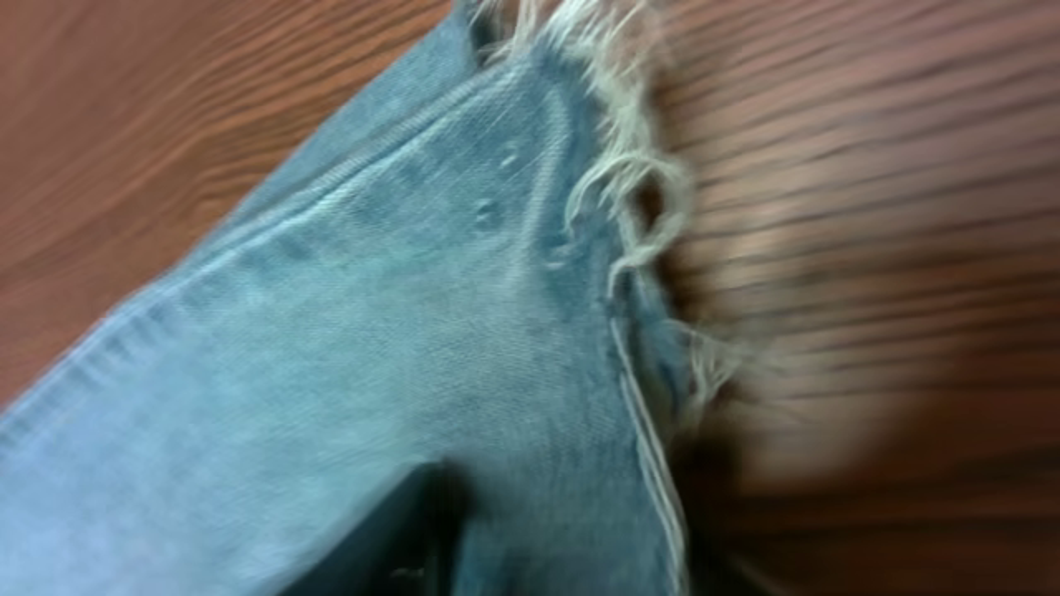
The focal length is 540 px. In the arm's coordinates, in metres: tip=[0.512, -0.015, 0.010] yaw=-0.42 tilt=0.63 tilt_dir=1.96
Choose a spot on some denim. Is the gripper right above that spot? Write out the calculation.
Denim: at (391, 328)
Where the gripper would land: (553, 472)
Offset right in the image: about -0.043 m
Offset up in the image: about 0.027 m
Image right, in the arm's axes = (cos(yaw), sin(yaw)) = (cos(-0.42), sin(-0.42)) = (0.913, -0.408)
Image up, in the arm's axes = (-sin(yaw), cos(yaw)) = (0.408, 0.913)
Move = offset right * image right + offset up * image up = -0.043 * (0.913, -0.408) + 0.027 * (0.408, 0.913) = (-0.028, 0.042) m
Goal = tip + move = (0.512, -0.015) + (-0.028, 0.042) = (0.484, 0.027) m
Distance to move = sqrt((-0.028)^2 + 0.042^2) = 0.050 m
Lined up (within 0.02 m)? 0.050 >= 0.02, so no
